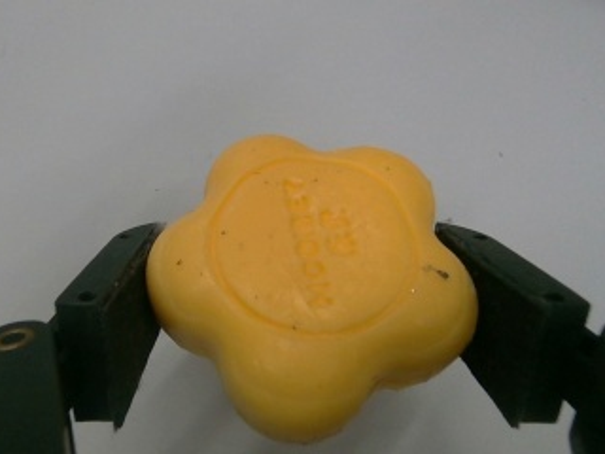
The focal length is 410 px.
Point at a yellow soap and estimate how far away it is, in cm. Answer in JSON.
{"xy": [311, 288], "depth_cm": 6.8}
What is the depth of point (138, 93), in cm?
17.5
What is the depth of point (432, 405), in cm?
12.2
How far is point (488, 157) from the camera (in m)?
0.153
